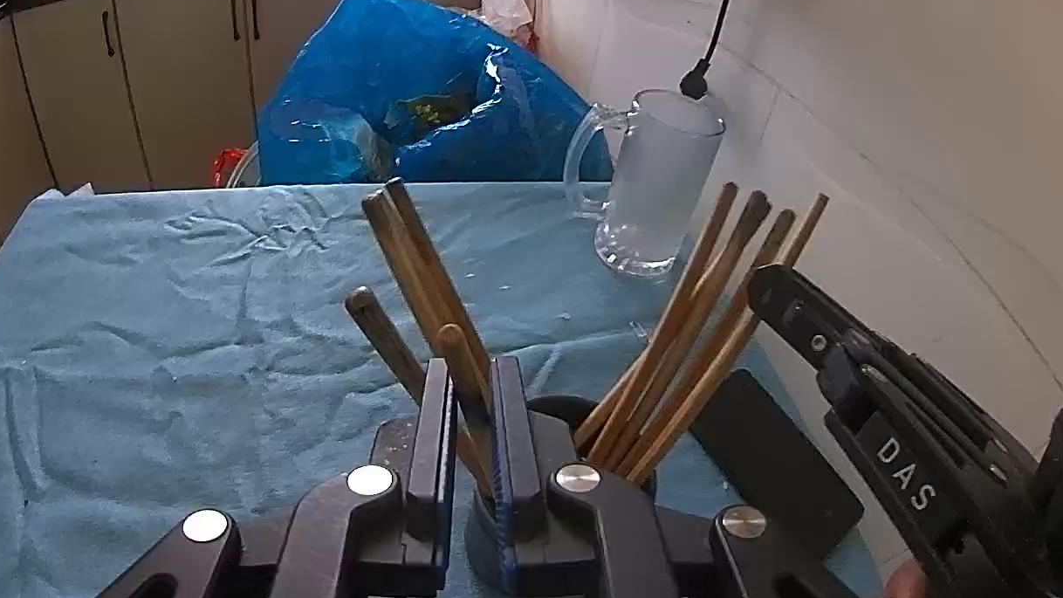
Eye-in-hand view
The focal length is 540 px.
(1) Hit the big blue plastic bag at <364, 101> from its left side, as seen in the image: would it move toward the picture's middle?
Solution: Yes
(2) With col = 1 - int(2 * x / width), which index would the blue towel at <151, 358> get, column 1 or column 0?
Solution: Column 1
